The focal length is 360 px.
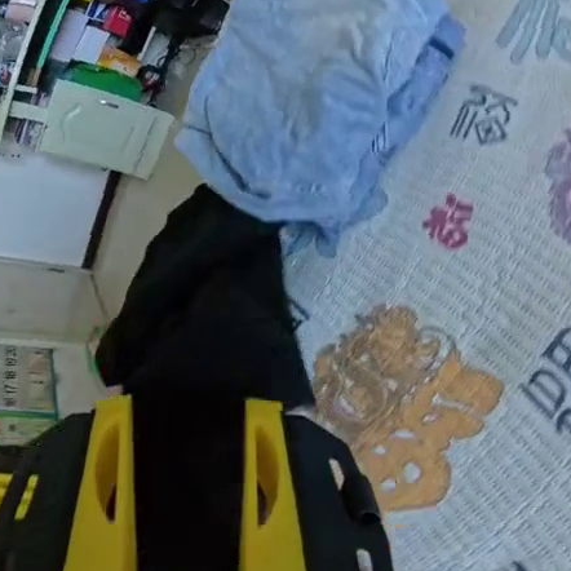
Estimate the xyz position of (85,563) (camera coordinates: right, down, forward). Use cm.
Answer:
(-3.6, 5.1, 4.7)

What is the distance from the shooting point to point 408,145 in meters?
0.329

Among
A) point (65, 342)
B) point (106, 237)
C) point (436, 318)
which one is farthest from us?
point (106, 237)

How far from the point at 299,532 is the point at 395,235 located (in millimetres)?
289

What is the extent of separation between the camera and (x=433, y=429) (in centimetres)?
25.2

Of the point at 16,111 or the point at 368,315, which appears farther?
the point at 16,111

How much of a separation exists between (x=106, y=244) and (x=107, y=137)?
81.6 cm

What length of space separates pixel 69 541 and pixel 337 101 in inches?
12.13

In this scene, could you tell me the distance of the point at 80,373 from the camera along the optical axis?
4.546 feet

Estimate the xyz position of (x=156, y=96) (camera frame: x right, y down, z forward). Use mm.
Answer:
(-631, -1099, 1909)

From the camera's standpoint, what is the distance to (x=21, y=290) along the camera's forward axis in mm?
1677

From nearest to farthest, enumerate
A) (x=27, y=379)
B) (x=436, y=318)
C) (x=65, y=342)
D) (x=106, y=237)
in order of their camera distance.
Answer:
(x=436, y=318)
(x=27, y=379)
(x=65, y=342)
(x=106, y=237)

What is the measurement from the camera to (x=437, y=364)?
26.7 centimetres

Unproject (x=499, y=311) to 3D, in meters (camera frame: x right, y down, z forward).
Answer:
(0.152, 0.008, 0.247)

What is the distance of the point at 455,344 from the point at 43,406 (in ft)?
4.616

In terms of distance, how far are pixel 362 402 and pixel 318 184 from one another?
180mm

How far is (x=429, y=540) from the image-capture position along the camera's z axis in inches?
8.67

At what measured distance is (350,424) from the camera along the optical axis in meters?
0.297

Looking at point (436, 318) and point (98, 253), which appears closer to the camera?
point (436, 318)

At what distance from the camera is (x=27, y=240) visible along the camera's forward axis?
6.286 feet

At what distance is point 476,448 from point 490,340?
7.5cm

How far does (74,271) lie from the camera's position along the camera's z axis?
2.159 metres
